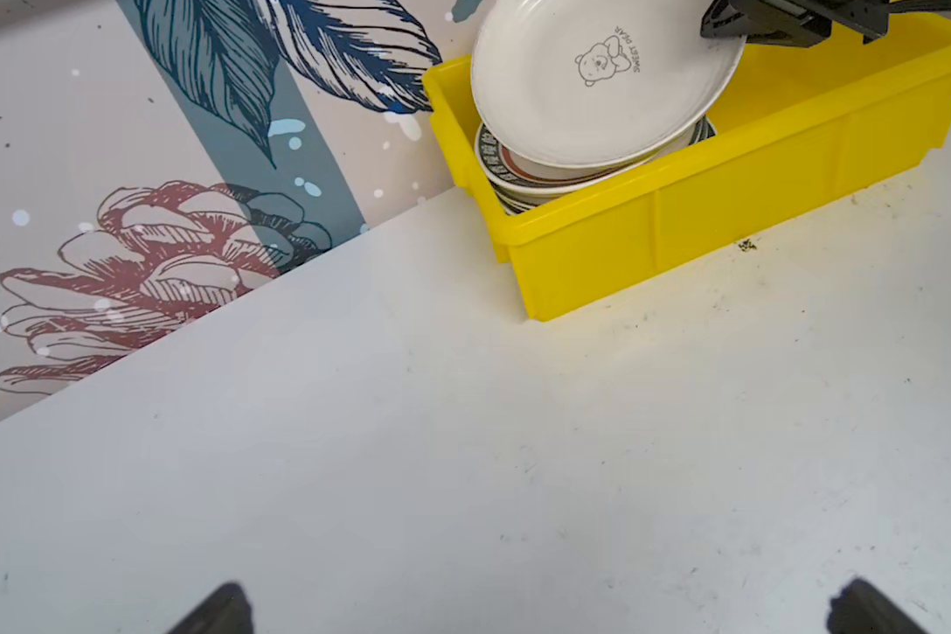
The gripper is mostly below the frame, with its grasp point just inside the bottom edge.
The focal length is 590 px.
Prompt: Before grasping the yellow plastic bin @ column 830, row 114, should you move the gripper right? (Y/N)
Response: Y

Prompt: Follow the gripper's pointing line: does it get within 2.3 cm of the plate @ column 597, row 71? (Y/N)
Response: N

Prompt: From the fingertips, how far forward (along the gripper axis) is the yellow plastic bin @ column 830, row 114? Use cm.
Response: Estimated 32.5 cm.

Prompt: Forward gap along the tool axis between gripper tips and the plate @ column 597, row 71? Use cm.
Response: 39.6 cm in the pointing direction.

